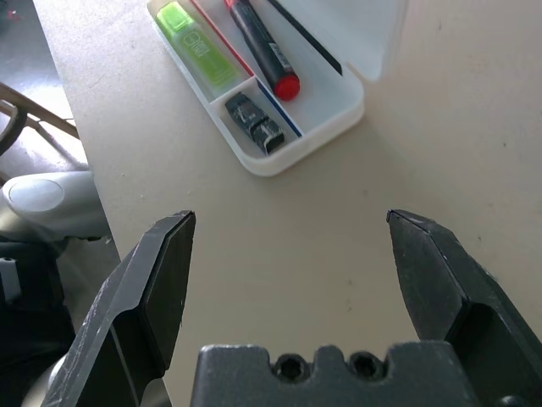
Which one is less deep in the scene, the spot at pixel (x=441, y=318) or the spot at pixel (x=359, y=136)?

The spot at pixel (x=441, y=318).

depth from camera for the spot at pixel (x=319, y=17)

8.6 inches.

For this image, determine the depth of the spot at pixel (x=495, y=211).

6.7 inches.

